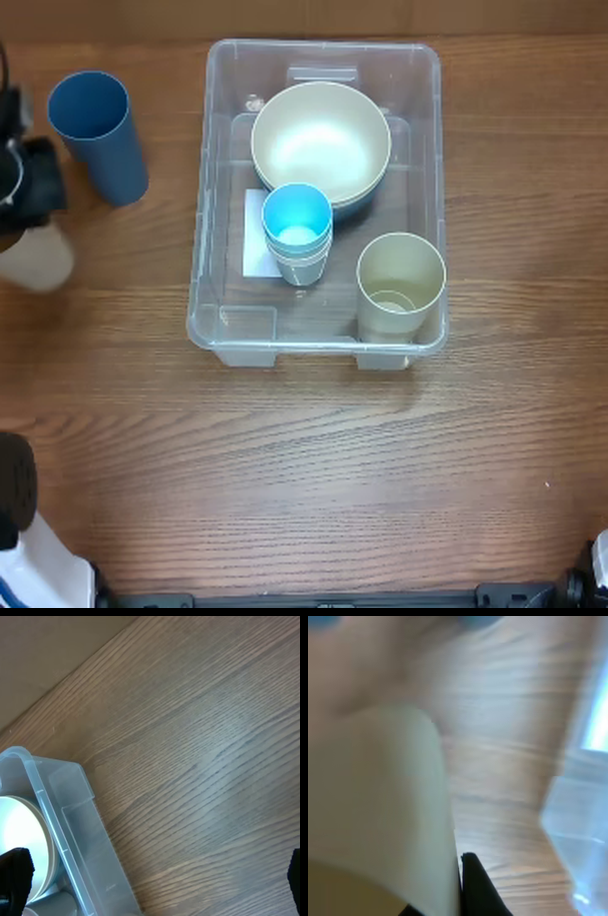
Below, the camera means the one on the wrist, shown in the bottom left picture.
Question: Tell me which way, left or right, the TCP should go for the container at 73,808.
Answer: left

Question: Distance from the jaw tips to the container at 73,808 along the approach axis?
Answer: 0.273 meters

